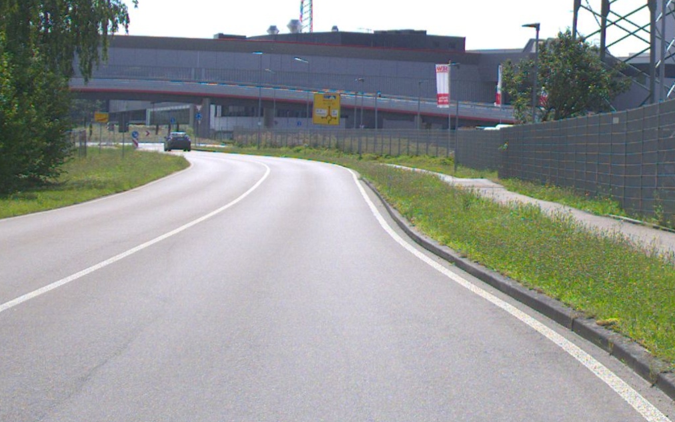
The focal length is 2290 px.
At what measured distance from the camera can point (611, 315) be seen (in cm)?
1752

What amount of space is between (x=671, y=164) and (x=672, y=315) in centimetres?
2213

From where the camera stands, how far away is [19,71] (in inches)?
2026

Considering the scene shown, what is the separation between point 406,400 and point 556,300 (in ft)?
21.5

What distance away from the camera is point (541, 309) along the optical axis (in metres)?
19.9

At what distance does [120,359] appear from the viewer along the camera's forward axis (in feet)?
51.7

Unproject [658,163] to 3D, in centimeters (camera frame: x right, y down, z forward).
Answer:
(573, -85, 4056)

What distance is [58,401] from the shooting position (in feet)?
43.3

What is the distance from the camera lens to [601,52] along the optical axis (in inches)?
3125

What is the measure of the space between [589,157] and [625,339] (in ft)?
126

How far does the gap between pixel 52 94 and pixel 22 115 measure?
3.31 m

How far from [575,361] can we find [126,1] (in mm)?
56432

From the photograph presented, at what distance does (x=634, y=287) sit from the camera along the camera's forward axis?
1939cm

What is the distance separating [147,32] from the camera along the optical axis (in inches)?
2903

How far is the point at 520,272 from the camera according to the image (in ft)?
76.7

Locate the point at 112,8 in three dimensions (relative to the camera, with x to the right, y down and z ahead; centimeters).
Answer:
(-699, -625, 7126)

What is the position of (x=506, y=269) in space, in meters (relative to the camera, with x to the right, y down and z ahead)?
(1.79, 0.62, 24.17)
